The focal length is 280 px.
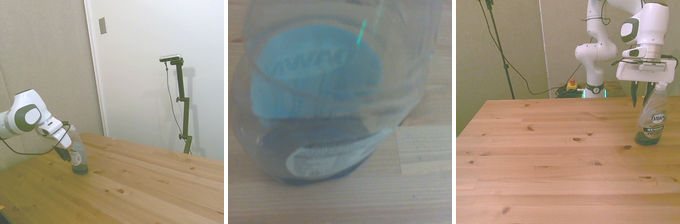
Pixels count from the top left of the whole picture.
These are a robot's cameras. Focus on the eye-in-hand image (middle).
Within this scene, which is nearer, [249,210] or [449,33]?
[249,210]

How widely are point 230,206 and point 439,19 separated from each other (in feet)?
0.989

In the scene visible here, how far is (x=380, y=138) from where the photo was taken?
27.9 centimetres

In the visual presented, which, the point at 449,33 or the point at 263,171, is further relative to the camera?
the point at 449,33

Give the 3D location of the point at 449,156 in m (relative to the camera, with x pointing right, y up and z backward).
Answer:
(0.107, -0.044, -0.284)

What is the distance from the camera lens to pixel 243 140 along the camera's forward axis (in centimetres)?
25.9

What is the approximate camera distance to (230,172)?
249 mm

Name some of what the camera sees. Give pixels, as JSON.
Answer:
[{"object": "dish soap", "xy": [317, 117]}]

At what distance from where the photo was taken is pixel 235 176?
0.814 feet

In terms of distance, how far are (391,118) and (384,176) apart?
0.195ft

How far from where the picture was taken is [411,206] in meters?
0.261

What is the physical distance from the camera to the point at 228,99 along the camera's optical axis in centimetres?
27.3

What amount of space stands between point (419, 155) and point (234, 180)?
17.4cm

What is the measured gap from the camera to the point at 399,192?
0.865 ft

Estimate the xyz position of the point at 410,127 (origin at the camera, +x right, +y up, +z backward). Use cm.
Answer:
(7.1, -1.6, -28.9)

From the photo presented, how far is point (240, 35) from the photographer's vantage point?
0.981ft

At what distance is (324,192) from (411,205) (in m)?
0.079
